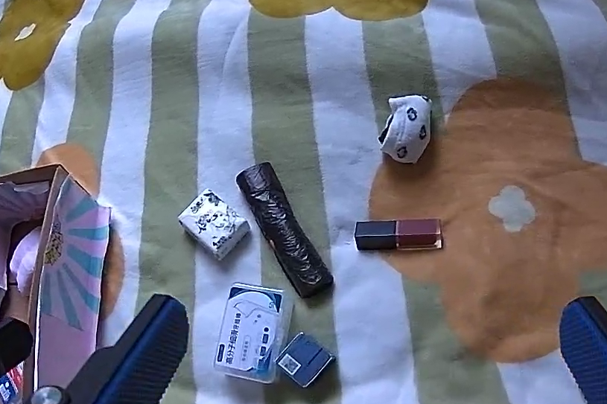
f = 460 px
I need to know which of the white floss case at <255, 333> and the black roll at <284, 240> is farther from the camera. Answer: It's the black roll.
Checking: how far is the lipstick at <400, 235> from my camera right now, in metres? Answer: I'd say 0.438 metres.
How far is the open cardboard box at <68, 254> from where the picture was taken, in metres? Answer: About 0.388 metres.
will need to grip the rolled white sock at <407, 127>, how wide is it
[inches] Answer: Roughly 1.9 inches.
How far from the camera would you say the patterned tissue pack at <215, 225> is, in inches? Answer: 17.6 inches, roughly.
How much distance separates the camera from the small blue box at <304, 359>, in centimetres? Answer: Its depth is about 36.9 centimetres.
